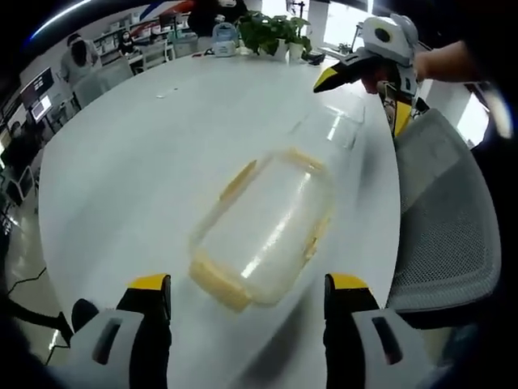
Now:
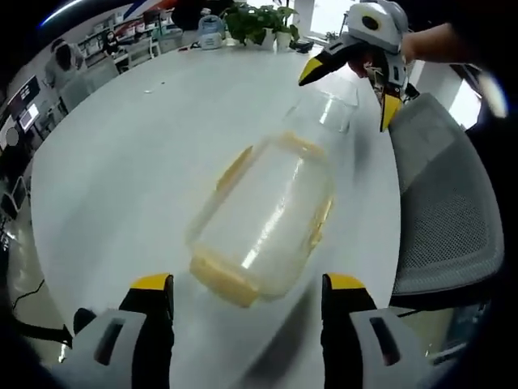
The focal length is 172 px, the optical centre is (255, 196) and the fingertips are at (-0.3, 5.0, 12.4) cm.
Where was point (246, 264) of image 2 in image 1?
[245, 274]
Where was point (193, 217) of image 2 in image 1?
[196, 224]
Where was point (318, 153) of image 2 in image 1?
[322, 169]
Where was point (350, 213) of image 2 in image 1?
[348, 229]
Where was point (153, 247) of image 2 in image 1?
[156, 248]
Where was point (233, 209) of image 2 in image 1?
[236, 220]
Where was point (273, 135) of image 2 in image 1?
[277, 151]
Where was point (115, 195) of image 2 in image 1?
[122, 196]
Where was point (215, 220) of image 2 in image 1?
[218, 229]
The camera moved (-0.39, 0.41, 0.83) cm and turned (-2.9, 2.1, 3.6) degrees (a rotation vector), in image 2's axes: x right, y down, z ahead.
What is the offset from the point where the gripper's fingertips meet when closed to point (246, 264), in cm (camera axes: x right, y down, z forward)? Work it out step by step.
In image 1: (245, 274)
Lens distortion: small
With the camera's turn undone = (245, 274) rotated by (2.9, -2.1, -3.6) degrees = (244, 265)
Shift in x = 244 - 246 = -2 px, too small to triangulate
Depth by eye ≈ 14.8 cm
Right of the camera ≈ -0.9 cm
Down from the camera ≈ 6.2 cm
From the fingertips = (right, down, depth) - fingertips = (-0.9, 6.2, 14.8) - (-0.3, 5.0, 12.4) = (-0.6, 1.2, 2.4) cm
Between the fingers? no
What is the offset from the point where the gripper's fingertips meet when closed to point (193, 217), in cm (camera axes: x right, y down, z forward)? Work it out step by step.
In image 1: (196, 224)
Lens distortion: small
With the camera's turn undone = (196, 224) rotated by (2.9, -2.1, -3.6) degrees = (191, 219)
Shift in x = 191 - 193 = -2 px, too small to triangulate
Depth by eye ≈ 16.8 cm
Right of the camera ≈ -6.5 cm
Down from the camera ≈ 2.1 cm
From the fingertips = (right, down, depth) - fingertips = (-6.5, 2.1, 16.8) - (-0.3, 5.0, 12.4) = (-6.2, -2.9, 4.4) cm
Between the fingers? no
